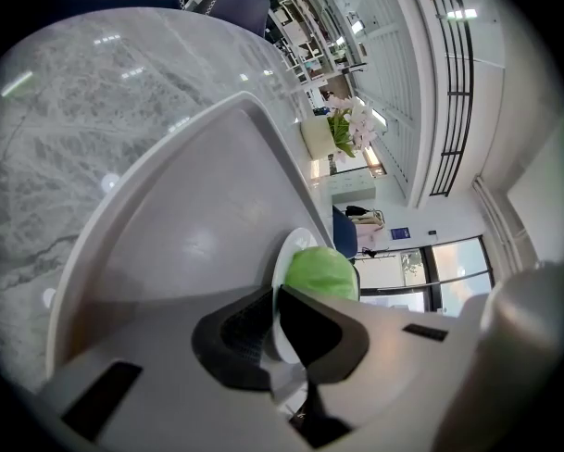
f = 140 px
Q: Estimate the real-world distance between the spot at pixel [338, 185] and the spot at pixel [285, 154]. Answer in mm. Number only.
A: 4202
Q: Estimate the real-world distance between the spot at pixel [191, 171] and the spot at pixel [255, 202]. Answer in mm. Number only.
A: 58
Q: Estimate the real-world distance between the spot at pixel [382, 233] and the spot at pixel [394, 246]. Answer in mm. Number only.
A: 388
Q: Please report the distance between the lens and the spot at pixel [382, 233]. Answer in mm. Number only.
A: 2867
Q: does the spot at pixel [338, 185] sit further than 6600 mm away from the lens
Answer yes or no.
A: No.
Q: From this vantage point, how far off is the spot at pixel [285, 154]? Answer in mm. Number only.
A: 150
Q: Estimate depth: the spot at pixel [255, 202]. Answer in mm. Number only.
A: 116
